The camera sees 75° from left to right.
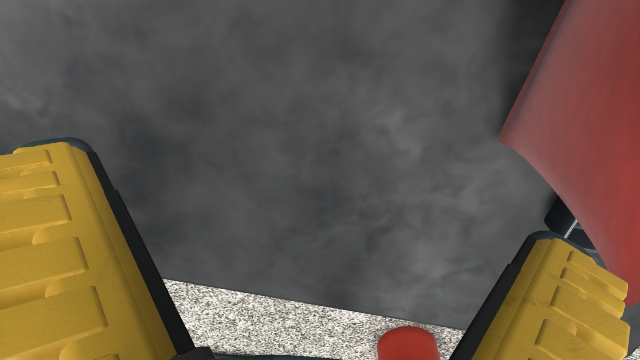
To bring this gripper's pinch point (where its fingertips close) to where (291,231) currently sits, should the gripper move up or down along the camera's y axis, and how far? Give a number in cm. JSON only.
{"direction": "down", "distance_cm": 3.5}

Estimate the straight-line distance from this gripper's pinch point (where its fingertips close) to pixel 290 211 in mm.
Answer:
273

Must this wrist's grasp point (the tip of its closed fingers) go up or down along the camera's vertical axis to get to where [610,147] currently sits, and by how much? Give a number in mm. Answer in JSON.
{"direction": "up", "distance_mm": 30}

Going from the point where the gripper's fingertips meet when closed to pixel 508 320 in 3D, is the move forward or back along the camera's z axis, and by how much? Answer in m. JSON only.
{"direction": "back", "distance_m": 0.036}

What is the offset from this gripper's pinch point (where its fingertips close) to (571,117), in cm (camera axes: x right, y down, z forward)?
(14.4, -5.0, 11.9)

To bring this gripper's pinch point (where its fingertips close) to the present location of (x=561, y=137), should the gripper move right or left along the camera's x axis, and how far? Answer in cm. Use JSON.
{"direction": "right", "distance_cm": 14.4}

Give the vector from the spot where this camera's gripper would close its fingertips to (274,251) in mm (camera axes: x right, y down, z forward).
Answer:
(-43, 56, 297)

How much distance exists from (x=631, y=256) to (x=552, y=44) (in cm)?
14.9

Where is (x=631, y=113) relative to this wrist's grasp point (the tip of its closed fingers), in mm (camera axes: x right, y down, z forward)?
(148, -46, 79)

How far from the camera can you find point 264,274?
0.43 metres

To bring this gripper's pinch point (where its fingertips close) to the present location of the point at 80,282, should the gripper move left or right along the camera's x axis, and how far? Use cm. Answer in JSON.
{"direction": "left", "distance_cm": 3.6}

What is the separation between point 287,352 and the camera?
6.017 ft

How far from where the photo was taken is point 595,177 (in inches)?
8.52

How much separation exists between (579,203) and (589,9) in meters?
0.11

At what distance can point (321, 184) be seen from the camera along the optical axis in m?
0.37

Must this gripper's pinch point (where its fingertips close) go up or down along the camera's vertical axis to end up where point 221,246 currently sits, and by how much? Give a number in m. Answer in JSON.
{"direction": "down", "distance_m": 0.051}

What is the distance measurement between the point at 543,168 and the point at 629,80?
0.265 ft

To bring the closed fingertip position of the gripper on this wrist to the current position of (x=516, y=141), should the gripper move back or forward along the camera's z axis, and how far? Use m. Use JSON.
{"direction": "forward", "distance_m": 0.192}

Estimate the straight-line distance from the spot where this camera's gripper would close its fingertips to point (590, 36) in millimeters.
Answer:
210

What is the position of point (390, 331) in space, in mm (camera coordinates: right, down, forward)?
(291, 626, 1734)
